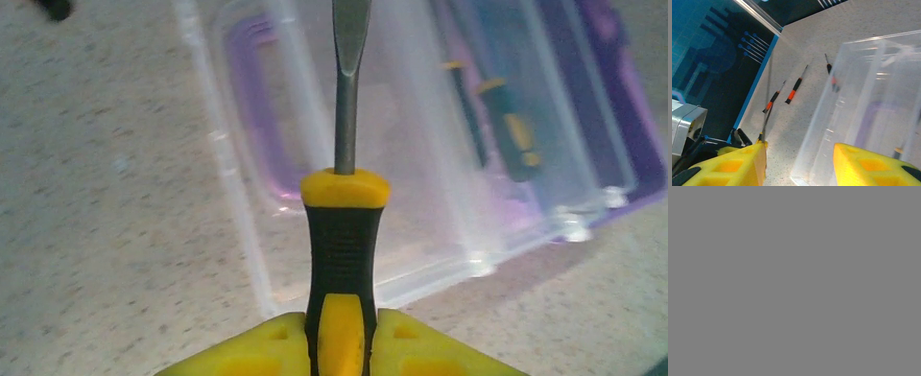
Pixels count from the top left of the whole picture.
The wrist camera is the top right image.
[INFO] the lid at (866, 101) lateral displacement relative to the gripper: 9.1 centimeters to the right
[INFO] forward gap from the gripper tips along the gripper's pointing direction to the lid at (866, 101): 10.9 centimeters
